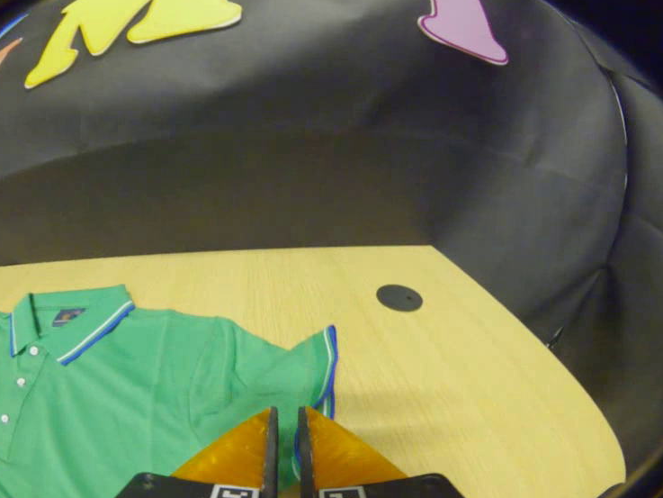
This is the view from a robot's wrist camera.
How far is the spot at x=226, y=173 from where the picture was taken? 32.2 cm
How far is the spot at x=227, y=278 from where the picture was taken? 32.5 cm
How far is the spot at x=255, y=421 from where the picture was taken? 10.8 cm
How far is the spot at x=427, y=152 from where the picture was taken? 36.0 cm
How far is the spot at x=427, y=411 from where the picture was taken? 17.1 cm
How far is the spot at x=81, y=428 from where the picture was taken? 9.7 cm
